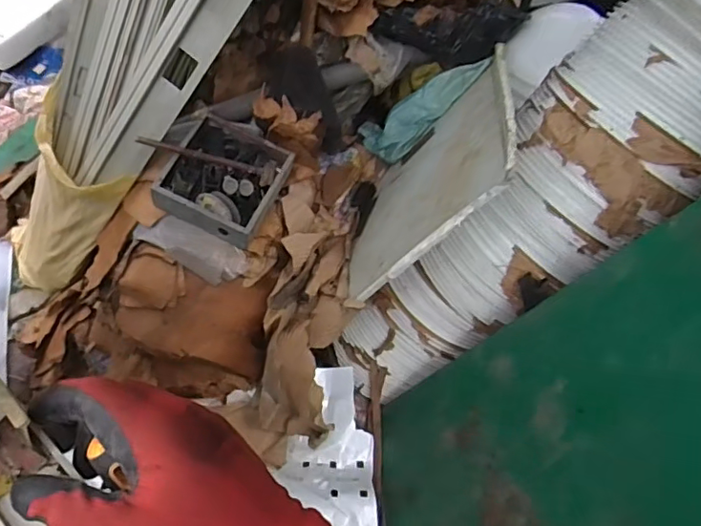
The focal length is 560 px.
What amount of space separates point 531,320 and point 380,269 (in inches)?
12.20

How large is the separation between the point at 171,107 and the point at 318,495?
982 mm

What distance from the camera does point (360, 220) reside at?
1.477m

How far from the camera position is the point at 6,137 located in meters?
1.920

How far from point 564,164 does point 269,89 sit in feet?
2.117

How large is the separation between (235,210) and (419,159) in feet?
1.658

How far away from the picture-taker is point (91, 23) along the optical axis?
1.127 meters

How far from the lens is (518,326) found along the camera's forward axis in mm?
1183

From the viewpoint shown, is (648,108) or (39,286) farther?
(39,286)

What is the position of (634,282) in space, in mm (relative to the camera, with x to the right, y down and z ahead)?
(458, 33, 989)

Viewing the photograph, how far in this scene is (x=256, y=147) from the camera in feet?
4.297

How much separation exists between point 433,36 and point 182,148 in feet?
2.167

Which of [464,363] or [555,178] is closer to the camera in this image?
[555,178]

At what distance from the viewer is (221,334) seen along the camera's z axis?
1301 millimetres

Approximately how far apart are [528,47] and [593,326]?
2.668 feet

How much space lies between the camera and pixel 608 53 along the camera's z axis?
114.0cm

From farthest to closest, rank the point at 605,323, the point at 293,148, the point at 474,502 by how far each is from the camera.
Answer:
the point at 293,148 > the point at 474,502 > the point at 605,323

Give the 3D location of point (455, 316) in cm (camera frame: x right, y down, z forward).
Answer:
(23.7, 12.8, 135.7)

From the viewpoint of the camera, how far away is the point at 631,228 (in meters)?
1.150

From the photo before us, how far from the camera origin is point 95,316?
4.638 ft

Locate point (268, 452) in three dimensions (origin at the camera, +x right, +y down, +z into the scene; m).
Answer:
(-0.208, 0.469, 1.350)

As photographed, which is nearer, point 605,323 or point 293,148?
point 605,323

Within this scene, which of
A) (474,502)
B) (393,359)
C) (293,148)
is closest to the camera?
(474,502)
